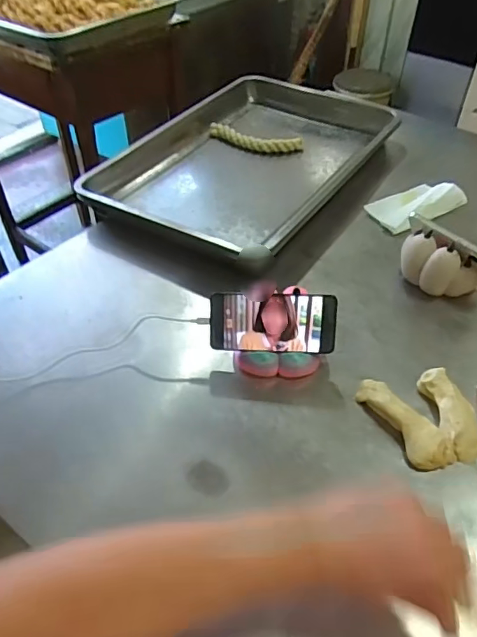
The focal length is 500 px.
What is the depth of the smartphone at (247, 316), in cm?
65.9
